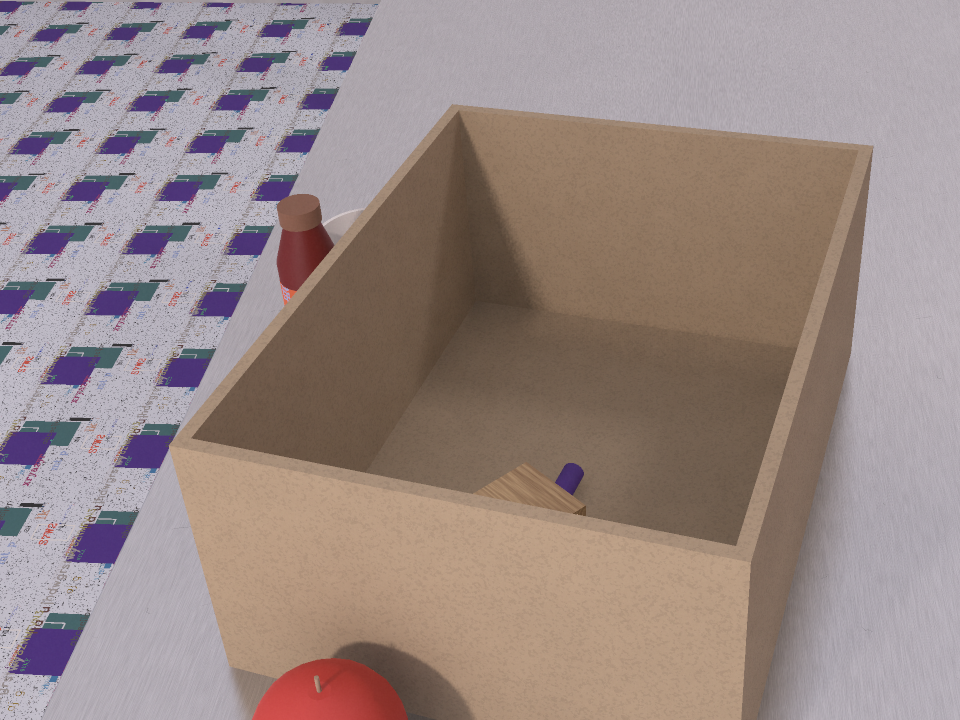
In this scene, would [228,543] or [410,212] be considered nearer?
[228,543]

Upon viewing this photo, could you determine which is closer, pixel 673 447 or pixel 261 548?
pixel 261 548

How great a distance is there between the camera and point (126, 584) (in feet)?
2.825

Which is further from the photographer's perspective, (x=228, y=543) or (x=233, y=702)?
(x=233, y=702)

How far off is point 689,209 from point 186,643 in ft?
1.485

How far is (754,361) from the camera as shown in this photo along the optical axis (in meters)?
0.993

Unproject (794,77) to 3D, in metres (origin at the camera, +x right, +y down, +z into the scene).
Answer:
(0.317, -0.285, 1.371)

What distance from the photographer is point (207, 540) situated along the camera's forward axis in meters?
0.735

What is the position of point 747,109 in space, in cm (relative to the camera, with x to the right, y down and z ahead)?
(26.0, -24.4, 132.2)

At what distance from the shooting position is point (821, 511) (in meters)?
0.867

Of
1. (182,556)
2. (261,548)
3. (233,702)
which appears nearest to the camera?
(261,548)

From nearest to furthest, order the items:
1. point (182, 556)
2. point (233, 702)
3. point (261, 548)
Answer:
point (261, 548) < point (233, 702) < point (182, 556)

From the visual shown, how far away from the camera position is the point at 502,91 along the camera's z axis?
4.576 feet

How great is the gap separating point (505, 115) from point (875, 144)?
0.440m

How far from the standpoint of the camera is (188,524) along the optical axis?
90.2 centimetres

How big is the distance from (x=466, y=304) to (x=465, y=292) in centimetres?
1.1

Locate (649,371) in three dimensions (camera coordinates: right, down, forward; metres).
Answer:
(0.124, 0.008, 0.993)

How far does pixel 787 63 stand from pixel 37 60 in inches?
88.68

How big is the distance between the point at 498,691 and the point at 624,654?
87mm

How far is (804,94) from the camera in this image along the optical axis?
1.339 meters

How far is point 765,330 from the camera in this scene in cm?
100.3

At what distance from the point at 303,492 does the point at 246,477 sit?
1.27 inches

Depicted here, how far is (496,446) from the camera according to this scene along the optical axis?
938 millimetres
